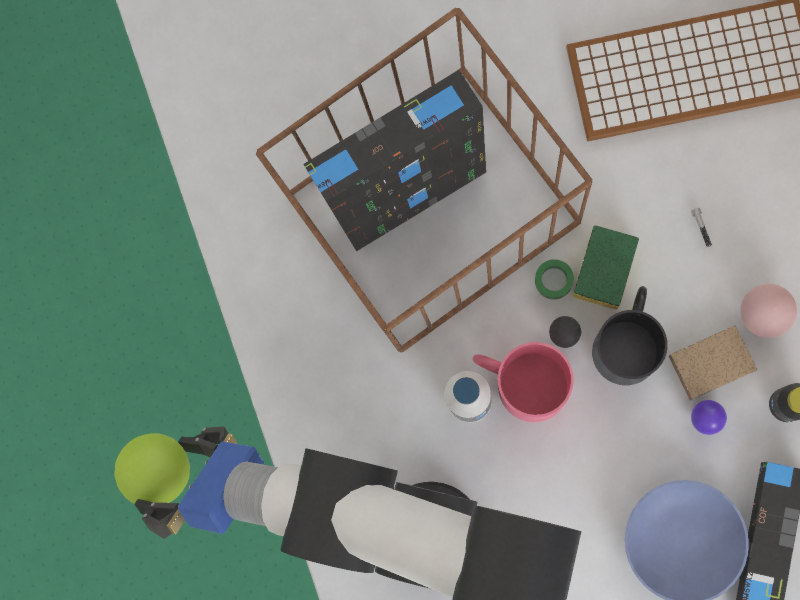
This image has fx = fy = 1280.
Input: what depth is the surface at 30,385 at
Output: about 2.48 m
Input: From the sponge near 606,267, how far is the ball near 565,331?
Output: about 0.10 m
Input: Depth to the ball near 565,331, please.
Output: about 1.58 m
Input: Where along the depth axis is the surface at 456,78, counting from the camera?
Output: about 1.38 m
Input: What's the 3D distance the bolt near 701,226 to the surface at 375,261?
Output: about 0.41 m
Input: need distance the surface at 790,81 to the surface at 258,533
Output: about 1.30 m
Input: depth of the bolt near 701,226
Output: about 1.62 m
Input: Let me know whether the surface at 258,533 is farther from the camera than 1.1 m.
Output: yes
